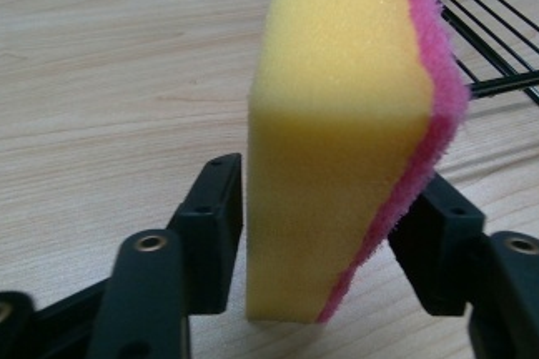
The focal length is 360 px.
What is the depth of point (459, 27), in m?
0.26
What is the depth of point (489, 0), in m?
0.29
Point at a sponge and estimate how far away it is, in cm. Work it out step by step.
Pixel: (360, 97)
Edges: (250, 140), (445, 145)
Span in the image = √((445 - 250)² + (145 - 140)²) = 195 px
Physical span ≈ 2.9 cm
Depth = focal length × physical span / span in the image = 360 × 2.9 / 195 = 5.4 cm
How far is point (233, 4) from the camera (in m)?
0.26
